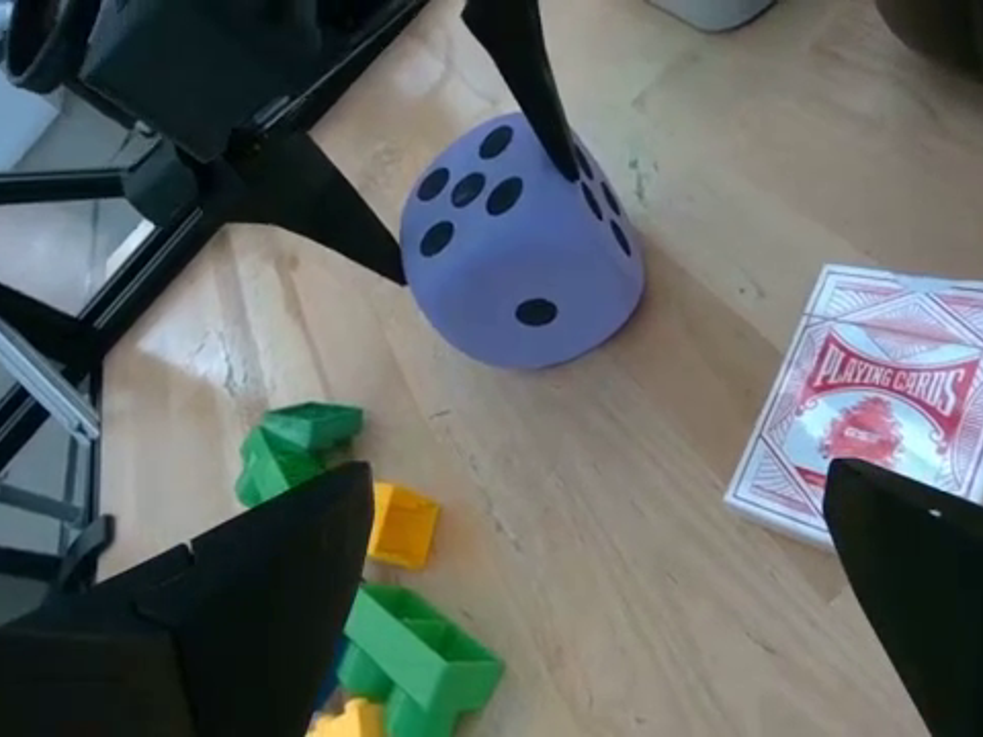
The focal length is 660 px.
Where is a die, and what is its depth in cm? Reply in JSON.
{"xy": [525, 242], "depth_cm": 24.2}
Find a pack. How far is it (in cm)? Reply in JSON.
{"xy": [893, 402], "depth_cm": 19.6}
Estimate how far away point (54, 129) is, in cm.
424.5
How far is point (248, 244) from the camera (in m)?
0.558
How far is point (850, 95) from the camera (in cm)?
27.5
